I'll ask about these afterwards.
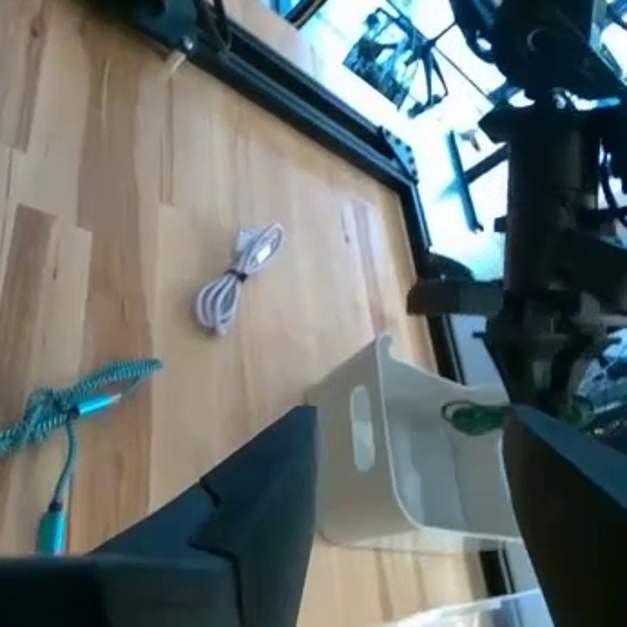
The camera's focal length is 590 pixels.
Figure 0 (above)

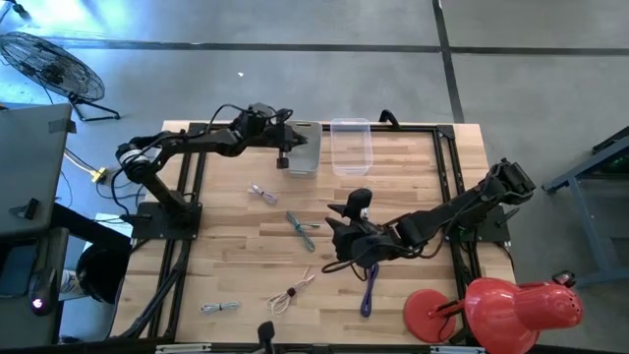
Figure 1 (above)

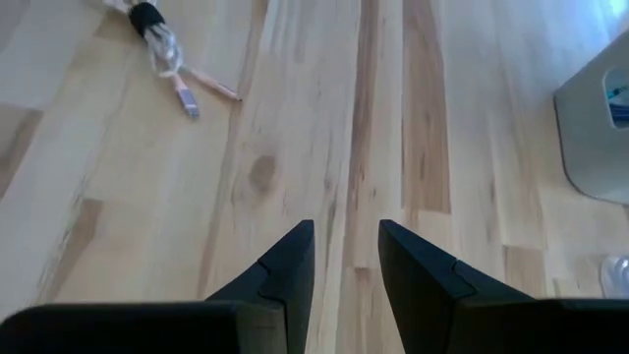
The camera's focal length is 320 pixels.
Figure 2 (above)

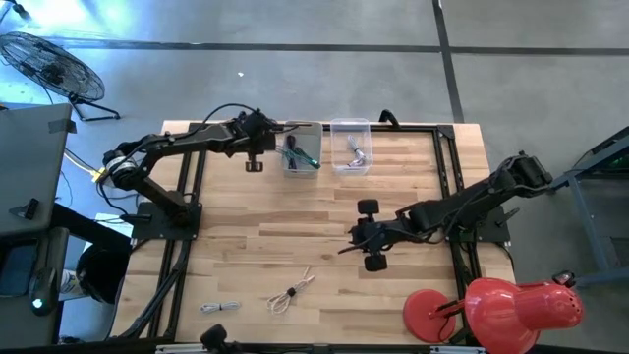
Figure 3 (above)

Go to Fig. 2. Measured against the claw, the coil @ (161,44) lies left.
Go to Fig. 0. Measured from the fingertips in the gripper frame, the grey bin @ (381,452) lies 0.1 inches left, 5.8 inches down and 8.7 inches forward.
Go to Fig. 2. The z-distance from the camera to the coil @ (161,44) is 9.4 inches.
